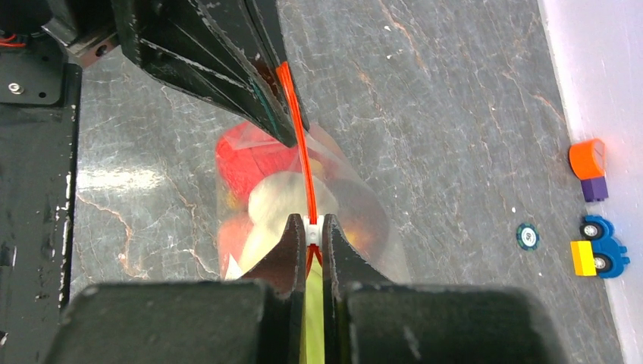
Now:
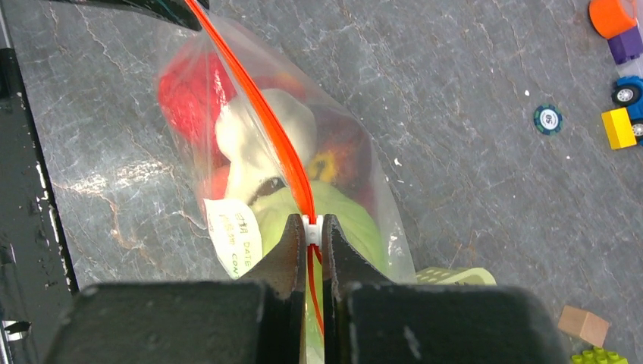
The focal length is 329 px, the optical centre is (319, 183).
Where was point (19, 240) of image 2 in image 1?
[25, 244]
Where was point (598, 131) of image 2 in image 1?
[566, 256]
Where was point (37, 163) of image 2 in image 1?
[68, 173]
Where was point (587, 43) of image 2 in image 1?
[565, 179]
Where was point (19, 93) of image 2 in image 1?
[73, 105]
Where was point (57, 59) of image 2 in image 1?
[118, 84]
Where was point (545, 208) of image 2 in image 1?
hidden
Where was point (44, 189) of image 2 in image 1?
[67, 199]
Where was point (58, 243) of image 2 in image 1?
[63, 256]
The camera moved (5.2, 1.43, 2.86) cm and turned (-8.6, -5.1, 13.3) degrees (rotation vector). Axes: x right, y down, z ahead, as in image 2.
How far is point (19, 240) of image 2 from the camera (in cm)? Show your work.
In image 1: (25, 244)
Lens distortion: small
Without the rotation = (25, 244) rotated by (8.6, 5.1, -13.3) degrees = (95, 248)
Shift in x = 95 - 19 = 76 px
Pixels from centre = 95 - 319 = -224 px
Depth = (focal length · move right - pixels from centre · move ahead) / shift = (329 · 5.2 - (-224) · 2.86) / 76 = (1710.8 - (-640.64)) / 76 = 2351.44 / 76 = 30.9 cm
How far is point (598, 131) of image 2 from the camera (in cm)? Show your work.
In image 1: (566, 256)
Lens distortion: small
Without the rotation = (566, 256) rotated by (8.6, 5.1, -13.3) degrees = (618, 144)
Shift in x = 618 - 598 = 20 px
Pixels from centre = 618 - 319 = 299 px
Depth = (focal length · move right - pixels from centre · move ahead) / shift = (329 · 5.2 - 299 · 2.86) / 20 = (1710.8 - 855.14) / 20 = 855.66 / 20 = 42.8 cm
